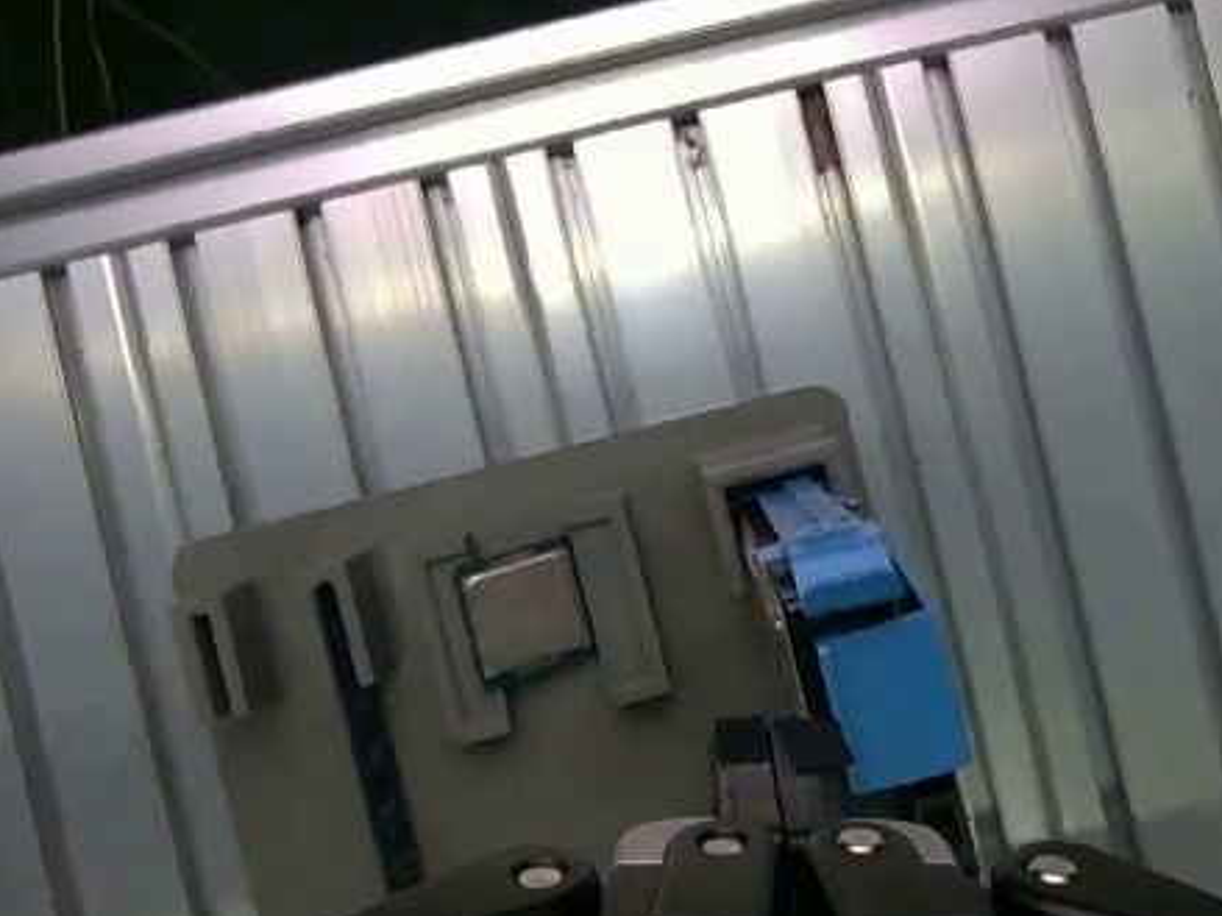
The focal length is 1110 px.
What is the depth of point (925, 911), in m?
0.102
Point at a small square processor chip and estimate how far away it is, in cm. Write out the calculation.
Pixel: (530, 611)
Endpoints: (511, 556), (542, 668)
Span in the image = √((542 - 511)² + (668 - 556)²) = 116 px
Actual span ≈ 3.4 cm
Depth = focal length · actual span / span in the image = 1110 · 3.4 / 116 = 32.5 cm
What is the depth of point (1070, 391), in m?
0.344
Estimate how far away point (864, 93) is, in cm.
34.5
